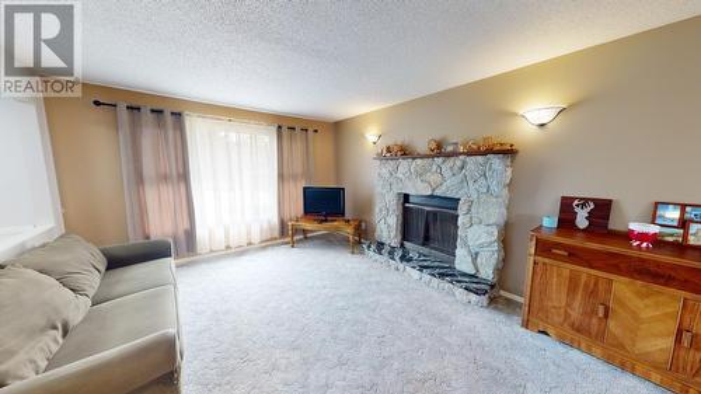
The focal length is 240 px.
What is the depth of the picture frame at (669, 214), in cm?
165.1
